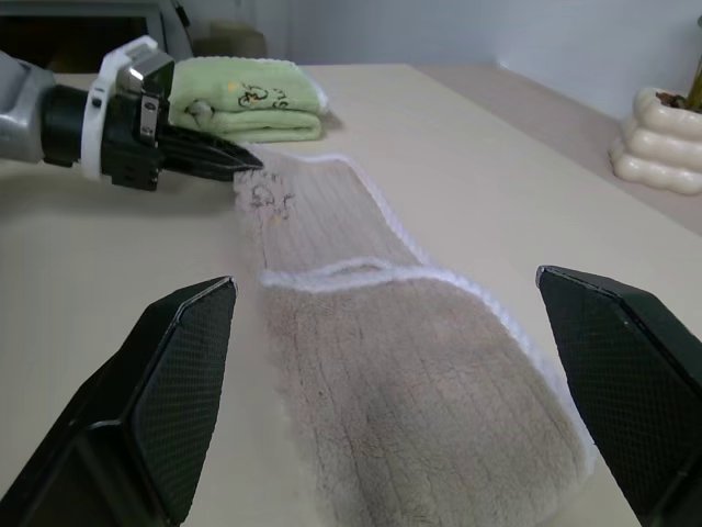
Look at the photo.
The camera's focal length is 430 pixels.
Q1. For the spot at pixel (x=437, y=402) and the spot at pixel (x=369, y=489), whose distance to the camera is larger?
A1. spot at pixel (x=437, y=402)

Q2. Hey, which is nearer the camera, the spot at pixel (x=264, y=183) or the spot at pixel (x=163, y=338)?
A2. spot at pixel (x=163, y=338)

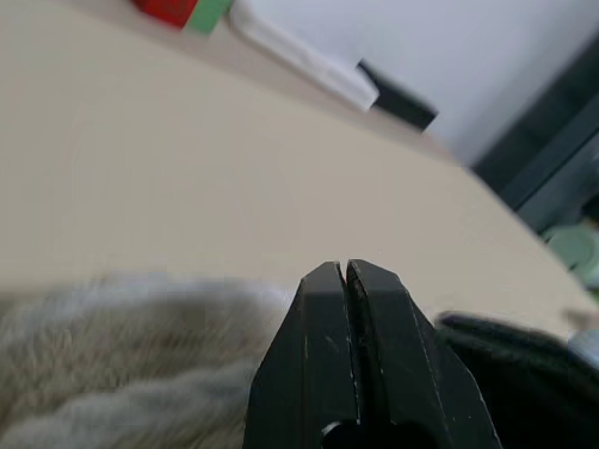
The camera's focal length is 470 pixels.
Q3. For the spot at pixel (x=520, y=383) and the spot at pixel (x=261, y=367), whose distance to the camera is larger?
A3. spot at pixel (x=520, y=383)

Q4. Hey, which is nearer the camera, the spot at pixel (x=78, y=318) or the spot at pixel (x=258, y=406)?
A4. spot at pixel (x=258, y=406)

